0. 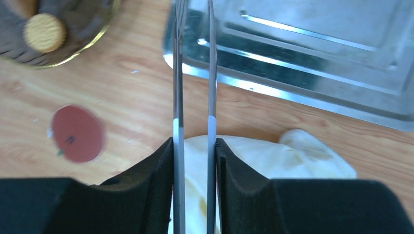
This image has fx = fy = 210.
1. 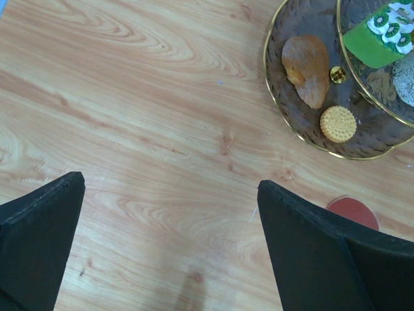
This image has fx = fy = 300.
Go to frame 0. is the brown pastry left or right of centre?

Left.

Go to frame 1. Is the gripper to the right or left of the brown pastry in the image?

Left.

